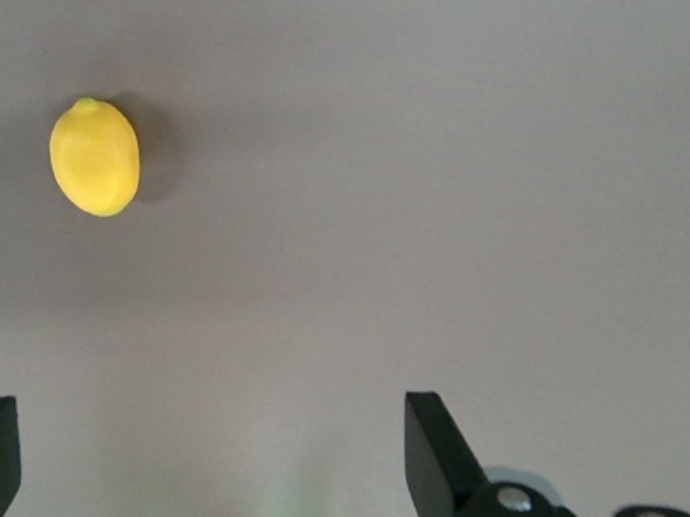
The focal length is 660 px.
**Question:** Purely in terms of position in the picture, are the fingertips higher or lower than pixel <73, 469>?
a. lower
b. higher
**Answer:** b. higher

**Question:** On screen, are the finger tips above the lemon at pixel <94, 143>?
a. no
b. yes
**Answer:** a. no

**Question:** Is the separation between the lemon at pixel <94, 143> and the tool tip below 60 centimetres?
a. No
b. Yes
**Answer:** b. Yes

